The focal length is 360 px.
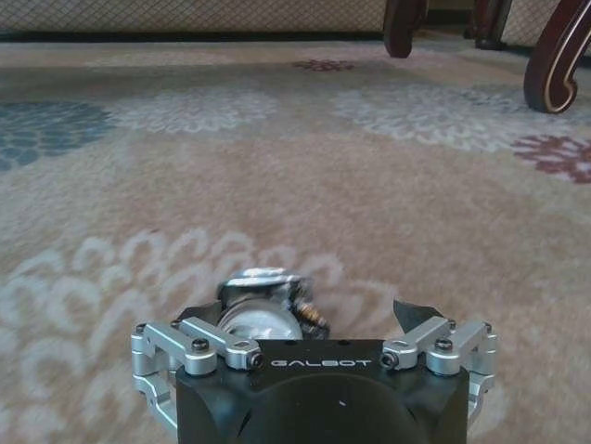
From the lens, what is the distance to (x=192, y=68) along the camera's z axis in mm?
1058

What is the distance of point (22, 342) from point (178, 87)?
73.6 centimetres

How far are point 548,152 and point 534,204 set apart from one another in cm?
19.5

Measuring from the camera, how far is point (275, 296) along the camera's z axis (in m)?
0.220

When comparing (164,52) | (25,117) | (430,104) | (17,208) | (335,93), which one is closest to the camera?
(17,208)

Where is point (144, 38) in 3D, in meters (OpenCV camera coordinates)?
(-0.638, -0.775, 1.522)

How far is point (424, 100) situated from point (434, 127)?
187 millimetres

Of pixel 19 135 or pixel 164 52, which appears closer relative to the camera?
pixel 19 135

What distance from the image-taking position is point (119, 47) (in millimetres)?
1369

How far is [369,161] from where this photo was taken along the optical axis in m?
0.513

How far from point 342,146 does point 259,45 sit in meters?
1.154

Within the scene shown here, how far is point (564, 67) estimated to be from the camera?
0.696 metres

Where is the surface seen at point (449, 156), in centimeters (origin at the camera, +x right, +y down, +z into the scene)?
(22.5, -9.5, 53.2)

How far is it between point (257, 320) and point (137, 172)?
34.5cm

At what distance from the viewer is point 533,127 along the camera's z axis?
2.144 ft

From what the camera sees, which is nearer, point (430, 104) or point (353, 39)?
point (430, 104)

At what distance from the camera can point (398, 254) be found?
1.096 feet

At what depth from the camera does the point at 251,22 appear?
152.8cm

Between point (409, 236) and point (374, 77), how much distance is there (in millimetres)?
757

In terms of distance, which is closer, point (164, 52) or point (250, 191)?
point (250, 191)

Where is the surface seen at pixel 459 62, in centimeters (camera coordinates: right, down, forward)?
(56.2, -54.5, 124.5)

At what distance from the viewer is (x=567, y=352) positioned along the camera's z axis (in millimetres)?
247

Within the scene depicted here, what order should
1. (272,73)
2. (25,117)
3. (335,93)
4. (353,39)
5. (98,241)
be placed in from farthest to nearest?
(353,39) > (272,73) > (335,93) > (25,117) > (98,241)
